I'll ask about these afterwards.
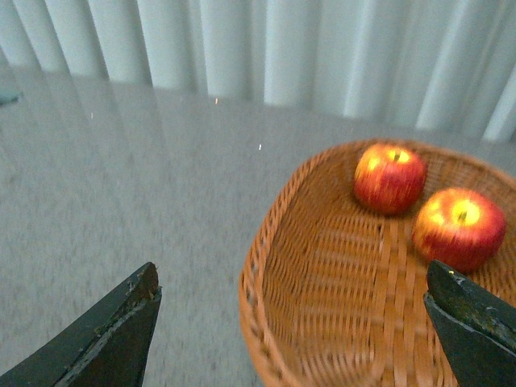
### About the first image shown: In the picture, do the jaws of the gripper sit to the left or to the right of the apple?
left

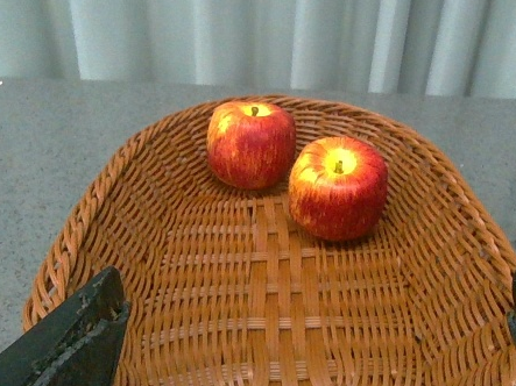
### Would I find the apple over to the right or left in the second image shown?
right

